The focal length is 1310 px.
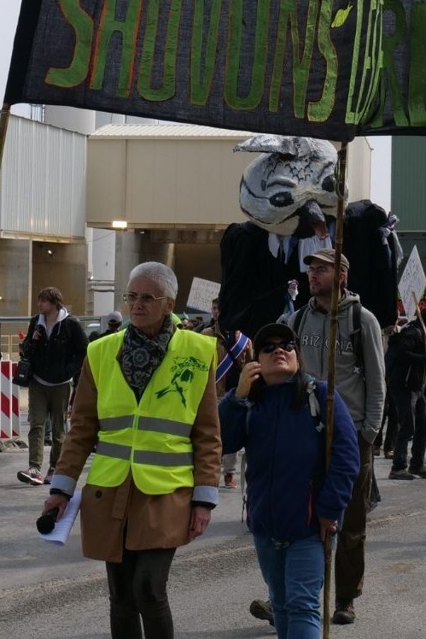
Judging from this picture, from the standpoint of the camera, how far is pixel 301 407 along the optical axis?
5.69 meters

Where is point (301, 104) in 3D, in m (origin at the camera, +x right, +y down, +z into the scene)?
(0.38, -0.91, 5.54)

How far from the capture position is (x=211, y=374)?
535 centimetres

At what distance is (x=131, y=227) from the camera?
4265cm

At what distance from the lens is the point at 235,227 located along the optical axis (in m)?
8.58

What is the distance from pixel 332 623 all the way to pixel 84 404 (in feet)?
8.18

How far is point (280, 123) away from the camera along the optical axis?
5.52 metres

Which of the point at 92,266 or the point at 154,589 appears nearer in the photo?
the point at 154,589

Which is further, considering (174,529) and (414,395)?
(414,395)

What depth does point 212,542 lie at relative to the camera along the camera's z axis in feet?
32.5

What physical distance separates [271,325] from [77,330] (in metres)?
7.61

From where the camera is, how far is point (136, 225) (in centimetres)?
4203

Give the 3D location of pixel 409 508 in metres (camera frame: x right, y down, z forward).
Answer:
(1.73, 1.66, 11.64)

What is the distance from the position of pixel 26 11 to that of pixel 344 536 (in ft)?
10.9

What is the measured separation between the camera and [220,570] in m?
8.79

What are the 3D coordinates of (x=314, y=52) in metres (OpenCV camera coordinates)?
(0.43, -1.13, 5.53)

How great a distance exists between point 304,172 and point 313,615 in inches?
143

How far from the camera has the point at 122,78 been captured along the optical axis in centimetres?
538

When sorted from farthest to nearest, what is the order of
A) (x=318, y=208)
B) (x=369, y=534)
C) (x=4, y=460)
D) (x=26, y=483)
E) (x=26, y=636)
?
1. (x=4, y=460)
2. (x=26, y=483)
3. (x=369, y=534)
4. (x=318, y=208)
5. (x=26, y=636)

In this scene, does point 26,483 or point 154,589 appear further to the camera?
point 26,483

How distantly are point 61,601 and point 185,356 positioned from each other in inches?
121

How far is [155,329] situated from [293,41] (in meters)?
1.35

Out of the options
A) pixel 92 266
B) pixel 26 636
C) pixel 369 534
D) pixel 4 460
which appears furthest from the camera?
pixel 92 266
